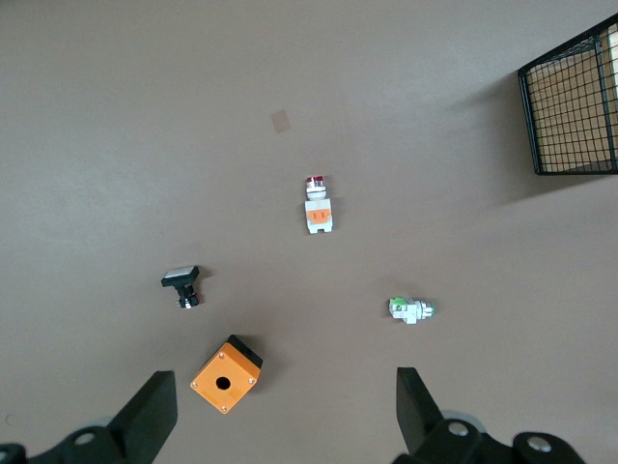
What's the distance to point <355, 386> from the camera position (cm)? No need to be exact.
62
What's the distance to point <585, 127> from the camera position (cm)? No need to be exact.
51
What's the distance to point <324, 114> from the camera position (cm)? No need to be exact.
55
